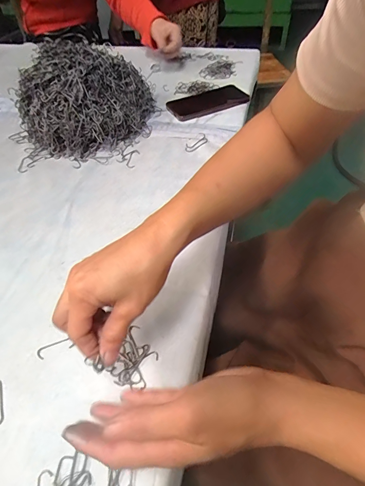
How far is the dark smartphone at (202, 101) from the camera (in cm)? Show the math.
Edges: (171, 113), (245, 93)
Real span across the view ≈ 16.4 cm
Apparent span = √((245 − 171)² + (113 − 93)²) = 77 px
Focal length ≈ 320 px
Distance from the camera = focal length × real span / apparent span = 320 × 16.4 / 77 = 68.2 cm
